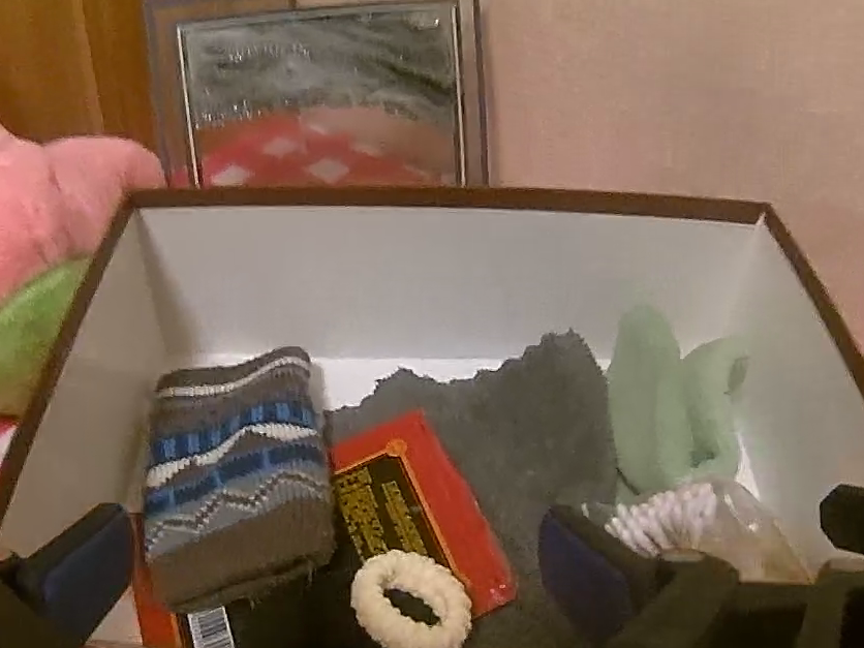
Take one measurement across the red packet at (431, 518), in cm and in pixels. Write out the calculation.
True span ~ 5.7 cm
Edges: (359, 556), (474, 497)
Apparent span = sqrt((474 - 359)**2 + (556 - 497)**2) = 129 px
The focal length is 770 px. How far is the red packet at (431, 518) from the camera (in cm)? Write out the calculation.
Distance from the camera = focal length * true span / apparent span = 770 * 5.7 / 129 = 34.0 cm
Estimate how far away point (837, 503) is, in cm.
18.0
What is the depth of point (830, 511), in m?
0.18
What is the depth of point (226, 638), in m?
0.31
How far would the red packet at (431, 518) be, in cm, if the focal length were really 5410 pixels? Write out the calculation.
Distance from the camera = focal length * true span / apparent span = 5410 * 5.7 / 129 = 239.0 cm
